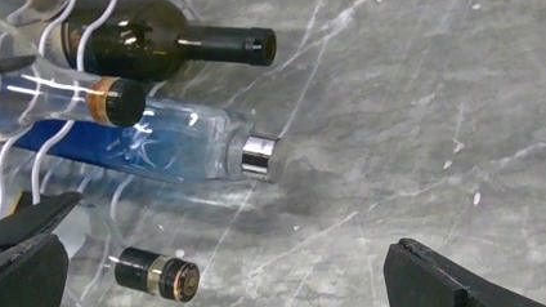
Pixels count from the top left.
Q: Which horizontal way, in image terms, does the dark green wine bottle at pixel (146, 40) need to be moved to align with the gripper?
A: right
Q: Hey, if someone wanted to slide the translucent blue bottle at pixel (192, 143) so it lines up with the gripper, would they push it right or left in the photo?
A: right
Q: To reach the translucent blue bottle at pixel (192, 143), which vertical direction in the picture must the dark green wine bottle at pixel (146, 40) travel?
A: down
Q: fingertips short of the translucent blue bottle at pixel (192, 143) after moving the gripper 100mm forward?
A: yep
Q: moving the gripper 700mm forward: do the fingertips end up short of the dark green wine bottle at pixel (146, 40)?
A: nope
